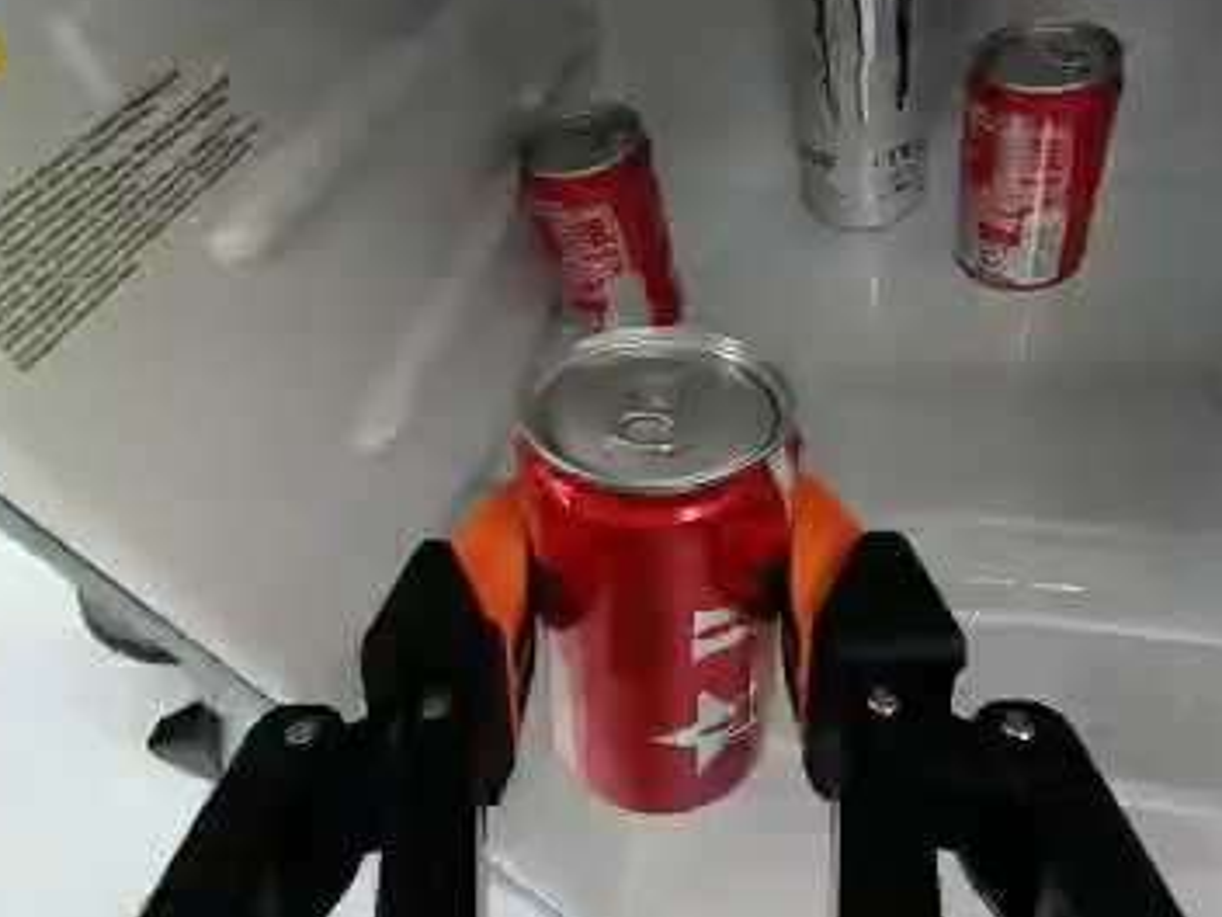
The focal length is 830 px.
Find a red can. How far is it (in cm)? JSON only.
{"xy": [1046, 74], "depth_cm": 32.6}
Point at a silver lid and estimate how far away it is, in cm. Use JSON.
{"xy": [654, 411], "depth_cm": 18.0}
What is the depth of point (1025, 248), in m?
0.371
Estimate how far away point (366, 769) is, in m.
0.122
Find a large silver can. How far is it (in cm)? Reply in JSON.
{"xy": [852, 81], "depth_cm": 37.9}
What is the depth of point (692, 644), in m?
0.178
